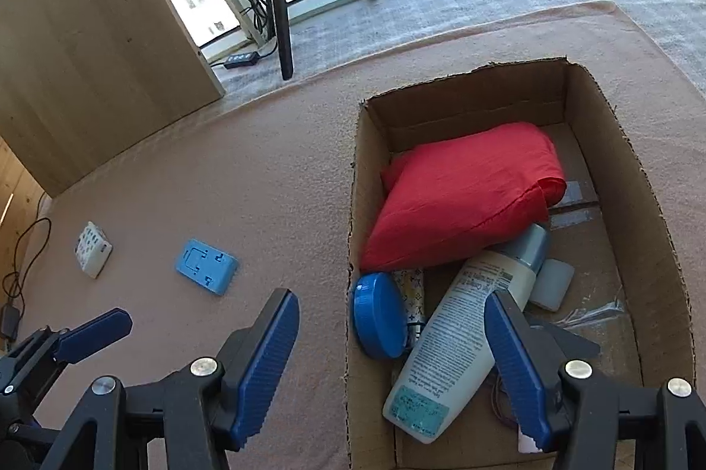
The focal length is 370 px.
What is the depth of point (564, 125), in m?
0.27
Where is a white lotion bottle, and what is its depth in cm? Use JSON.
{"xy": [448, 363], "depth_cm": 17.5}
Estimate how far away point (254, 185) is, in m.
0.34
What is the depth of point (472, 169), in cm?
20.2
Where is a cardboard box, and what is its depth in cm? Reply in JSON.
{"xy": [607, 227], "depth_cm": 21.5}
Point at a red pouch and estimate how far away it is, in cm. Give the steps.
Pixel: (465, 194)
Opposite edges: (377, 218), (562, 171)
Size in pixels = sqrt((562 - 377)^2 + (218 - 171)^2) = 191 px
Real size: about 10.5 cm
Distance from the camera = focal length * real size / size in pixels = 370 * 10.5 / 191 = 20.3 cm
